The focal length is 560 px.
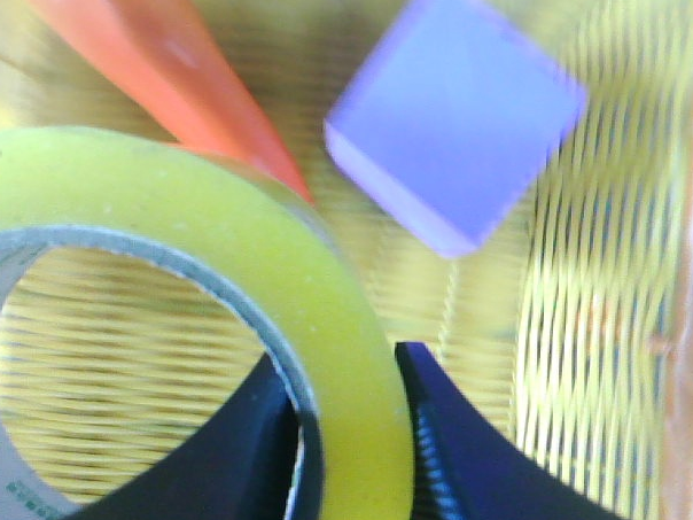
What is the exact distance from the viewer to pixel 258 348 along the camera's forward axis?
0.791 ft

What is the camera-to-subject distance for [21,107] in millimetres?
220

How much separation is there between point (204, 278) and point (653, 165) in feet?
0.623

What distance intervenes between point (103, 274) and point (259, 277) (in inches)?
6.82

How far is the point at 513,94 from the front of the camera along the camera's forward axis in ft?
0.586

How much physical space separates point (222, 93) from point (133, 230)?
0.424ft

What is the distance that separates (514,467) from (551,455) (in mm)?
188

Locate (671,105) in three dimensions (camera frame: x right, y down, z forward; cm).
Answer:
(11.8, -5.6, 20.5)

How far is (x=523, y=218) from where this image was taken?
9.77 inches

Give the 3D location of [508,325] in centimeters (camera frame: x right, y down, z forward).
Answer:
(7.2, 2.9, 25.0)

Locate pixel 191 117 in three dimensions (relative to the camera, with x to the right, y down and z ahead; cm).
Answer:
(-5.4, -5.0, 19.7)

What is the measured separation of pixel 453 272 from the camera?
246 millimetres

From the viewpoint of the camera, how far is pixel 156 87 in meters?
0.191

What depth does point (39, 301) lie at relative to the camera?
22.9 cm

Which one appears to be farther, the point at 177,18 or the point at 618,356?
the point at 618,356

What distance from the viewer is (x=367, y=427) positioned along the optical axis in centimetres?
8.6

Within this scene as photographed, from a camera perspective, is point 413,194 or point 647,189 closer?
point 413,194

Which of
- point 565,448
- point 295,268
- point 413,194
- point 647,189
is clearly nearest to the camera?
point 295,268

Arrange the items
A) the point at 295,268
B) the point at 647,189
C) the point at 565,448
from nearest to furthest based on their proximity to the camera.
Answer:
the point at 295,268, the point at 647,189, the point at 565,448

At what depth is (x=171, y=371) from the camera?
0.236 metres

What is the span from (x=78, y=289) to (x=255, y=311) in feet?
0.580

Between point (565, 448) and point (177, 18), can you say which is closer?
point (177, 18)

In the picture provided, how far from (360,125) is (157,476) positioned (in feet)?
0.427
